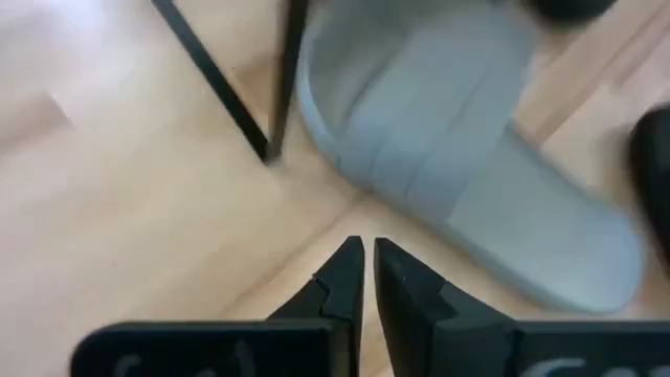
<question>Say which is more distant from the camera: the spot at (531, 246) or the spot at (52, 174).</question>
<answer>the spot at (531, 246)</answer>
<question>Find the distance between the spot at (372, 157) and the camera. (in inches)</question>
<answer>7.9 inches</answer>
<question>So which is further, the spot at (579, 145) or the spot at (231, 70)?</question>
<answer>the spot at (579, 145)</answer>
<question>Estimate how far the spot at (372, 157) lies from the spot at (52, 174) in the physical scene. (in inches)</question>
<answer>6.7 inches</answer>
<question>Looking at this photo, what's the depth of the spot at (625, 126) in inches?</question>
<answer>11.1 inches</answer>
